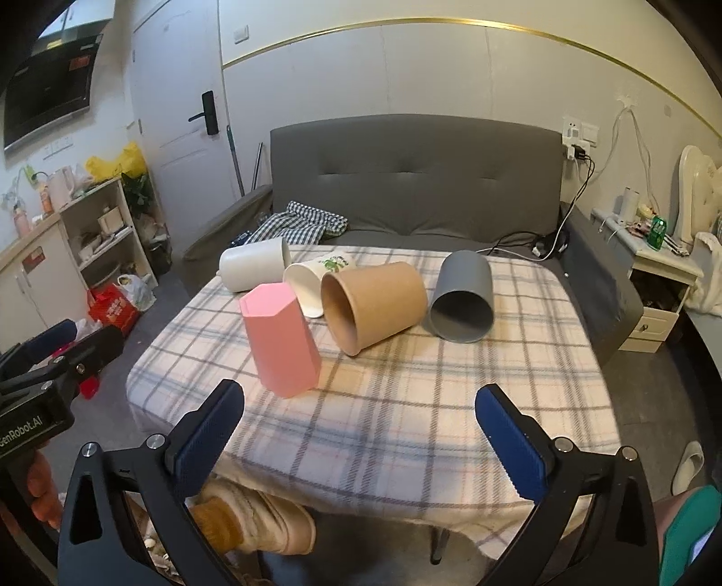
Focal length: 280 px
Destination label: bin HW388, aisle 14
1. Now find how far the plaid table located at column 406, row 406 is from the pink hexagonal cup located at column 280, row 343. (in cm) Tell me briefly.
12.4 centimeters or so.
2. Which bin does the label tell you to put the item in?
The label says it should go in bin HW388.
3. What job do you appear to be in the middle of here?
I seem to be handling or tidying a group of cup-like containers on a table.
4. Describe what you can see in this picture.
Several cup-like containers, most lying on their sides, are on a table with a checked cloth in front of a dark grey sofa, with a white door and shelves to the left and a gripper's jaws in the foreground.
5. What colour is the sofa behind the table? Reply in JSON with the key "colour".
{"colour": "grey"}
